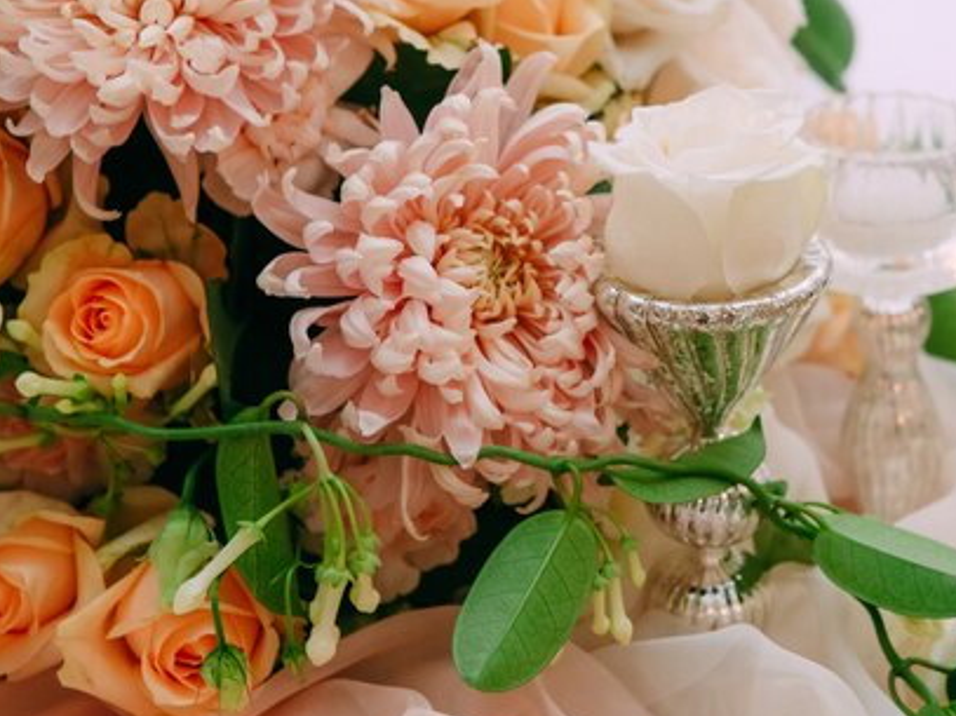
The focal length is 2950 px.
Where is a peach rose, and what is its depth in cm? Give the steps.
Pixel: (160, 649)
Opposite edges: (64, 658), (278, 637)
Apparent size = sqrt((278 - 64)**2 + (658 - 637)**2) = 215 px
Real size ~ 5.5 cm
Distance = focal length * real size / apparent size = 2950 * 5.5 / 215 = 75.5 cm
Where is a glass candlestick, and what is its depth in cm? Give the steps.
Pixel: (900, 266)
Opposite edges: (896, 515), (900, 92)
Apparent size = sqrt((900 - 896)**2 + (515 - 92)**2) = 423 px
Real size ~ 12.8 cm
Distance = focal length * real size / apparent size = 2950 * 12.8 / 423 = 89.3 cm
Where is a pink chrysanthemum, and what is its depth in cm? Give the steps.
Pixel: (456, 278)
Opposite edges: (461, 461), (470, 57)
Apparent size = sqrt((470 - 461)**2 + (461 - 57)**2) = 404 px
Real size ~ 10.4 cm
Distance = focal length * real size / apparent size = 2950 * 10.4 / 404 = 75.9 cm
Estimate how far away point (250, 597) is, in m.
0.766
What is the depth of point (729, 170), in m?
0.750
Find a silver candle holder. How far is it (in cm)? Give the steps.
Pixel: (710, 397)
Opposite edges: (701, 627), (719, 304)
Apparent size = sqrt((719 - 701)**2 + (627 - 304)**2) = 324 px
Real size ~ 8.5 cm
Distance = focal length * real size / apparent size = 2950 * 8.5 / 324 = 77.4 cm
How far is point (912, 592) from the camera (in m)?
0.748
